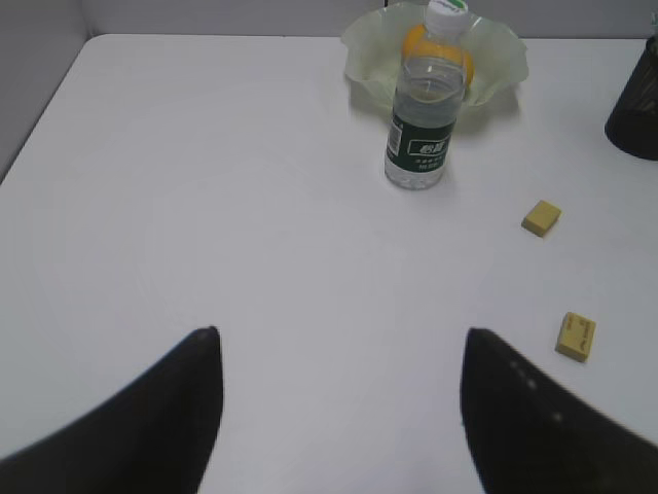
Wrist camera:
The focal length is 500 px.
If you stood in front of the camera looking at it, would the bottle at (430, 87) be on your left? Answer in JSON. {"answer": "yes"}
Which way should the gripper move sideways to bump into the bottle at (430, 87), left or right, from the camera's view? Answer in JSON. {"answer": "right"}
